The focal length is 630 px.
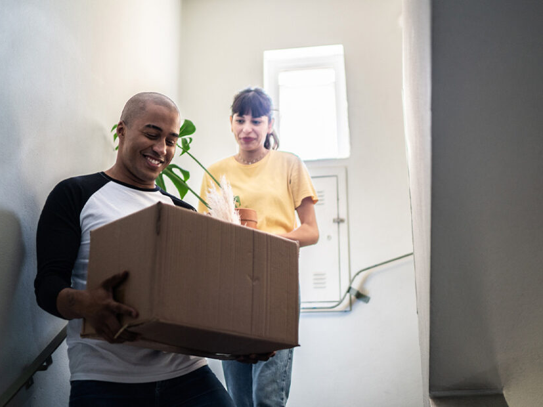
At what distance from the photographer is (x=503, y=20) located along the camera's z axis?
1.51 m

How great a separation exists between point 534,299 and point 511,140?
51 centimetres

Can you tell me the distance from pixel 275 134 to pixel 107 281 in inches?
58.4

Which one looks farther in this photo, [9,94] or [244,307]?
[9,94]

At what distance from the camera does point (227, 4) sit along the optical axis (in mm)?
3966

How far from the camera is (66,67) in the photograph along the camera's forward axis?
2.18m

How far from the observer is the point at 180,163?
3.72 meters

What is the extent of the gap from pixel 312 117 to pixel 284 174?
1.54 meters

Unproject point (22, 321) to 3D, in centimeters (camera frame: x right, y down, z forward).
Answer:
(-70, 33, 178)

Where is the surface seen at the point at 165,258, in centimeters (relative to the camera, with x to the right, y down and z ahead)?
(-19, 10, 113)

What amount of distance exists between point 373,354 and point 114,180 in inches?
81.9

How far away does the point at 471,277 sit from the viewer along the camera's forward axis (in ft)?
5.99

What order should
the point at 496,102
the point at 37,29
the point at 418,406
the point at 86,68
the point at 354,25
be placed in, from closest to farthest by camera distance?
the point at 496,102 < the point at 37,29 < the point at 86,68 < the point at 418,406 < the point at 354,25

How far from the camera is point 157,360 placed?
4.70ft

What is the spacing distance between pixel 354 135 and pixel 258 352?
2.36m

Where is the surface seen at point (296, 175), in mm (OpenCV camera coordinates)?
(94, -105, 2347)

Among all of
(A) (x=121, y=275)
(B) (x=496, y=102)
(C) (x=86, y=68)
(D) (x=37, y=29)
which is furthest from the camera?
(C) (x=86, y=68)

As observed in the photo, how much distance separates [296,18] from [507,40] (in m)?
2.48

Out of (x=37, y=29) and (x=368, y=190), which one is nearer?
(x=37, y=29)

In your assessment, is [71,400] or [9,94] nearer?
[71,400]

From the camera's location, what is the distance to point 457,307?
1867 mm

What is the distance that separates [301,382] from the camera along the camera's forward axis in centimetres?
329

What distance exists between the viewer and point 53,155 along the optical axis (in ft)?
6.71
